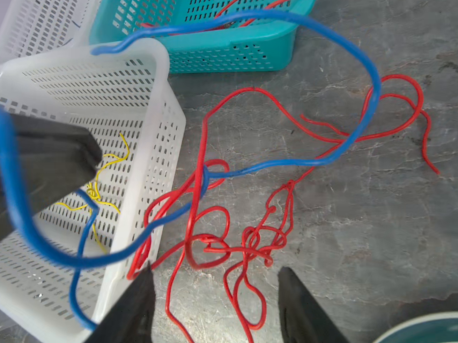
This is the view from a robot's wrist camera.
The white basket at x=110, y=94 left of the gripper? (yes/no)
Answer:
yes
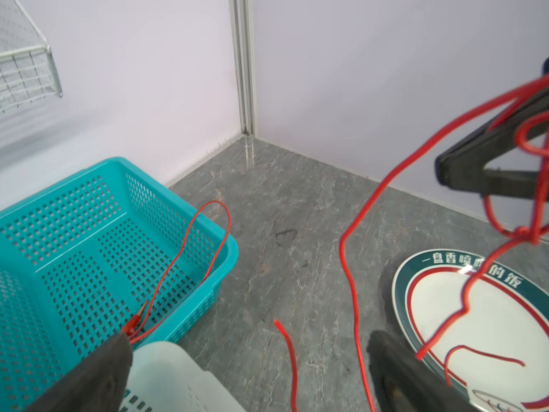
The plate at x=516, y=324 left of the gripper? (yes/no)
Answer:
no
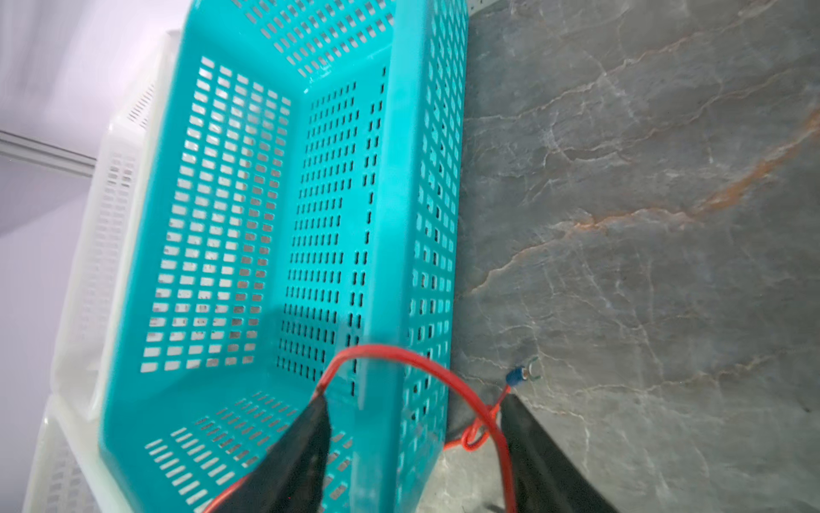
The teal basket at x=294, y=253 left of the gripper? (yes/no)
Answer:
yes
